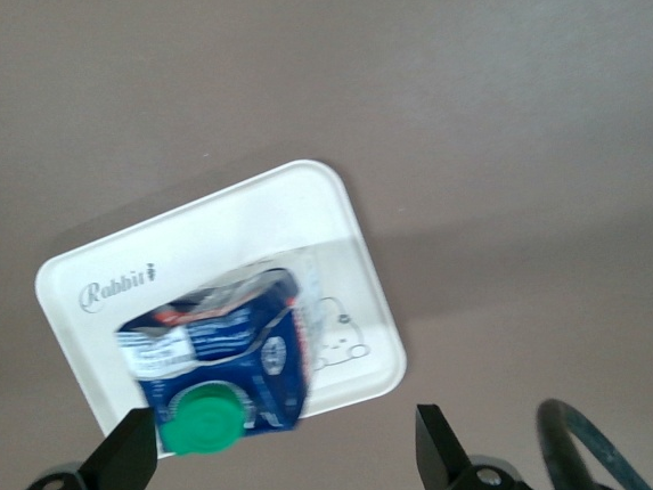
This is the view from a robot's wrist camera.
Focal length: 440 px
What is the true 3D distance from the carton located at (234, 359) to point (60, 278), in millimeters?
311 millimeters

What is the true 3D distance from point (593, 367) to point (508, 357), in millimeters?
71 millimeters

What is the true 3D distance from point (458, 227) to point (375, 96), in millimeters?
128 millimeters

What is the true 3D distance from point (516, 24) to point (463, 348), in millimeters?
266 millimeters

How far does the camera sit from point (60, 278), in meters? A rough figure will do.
0.41 meters

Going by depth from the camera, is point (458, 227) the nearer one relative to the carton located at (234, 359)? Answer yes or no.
no

